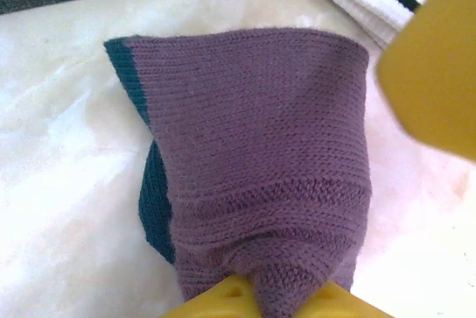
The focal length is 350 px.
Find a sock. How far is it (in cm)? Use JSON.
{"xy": [255, 111], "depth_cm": 9.0}
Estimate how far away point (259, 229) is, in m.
0.080
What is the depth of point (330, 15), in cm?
16.9
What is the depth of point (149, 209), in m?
0.114
